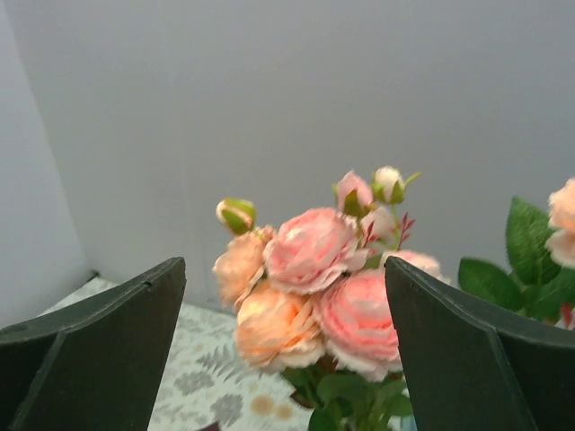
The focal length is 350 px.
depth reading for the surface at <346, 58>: 53.7 centimeters
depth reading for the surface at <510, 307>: 20.2 centimeters
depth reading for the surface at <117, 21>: 64.9 centimeters
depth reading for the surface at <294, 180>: 65.1 centimeters
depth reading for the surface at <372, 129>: 56.5 centimeters
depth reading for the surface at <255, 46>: 57.7 centimeters
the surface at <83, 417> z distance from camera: 7.6 centimeters
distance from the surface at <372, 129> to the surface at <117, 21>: 51.2 centimeters
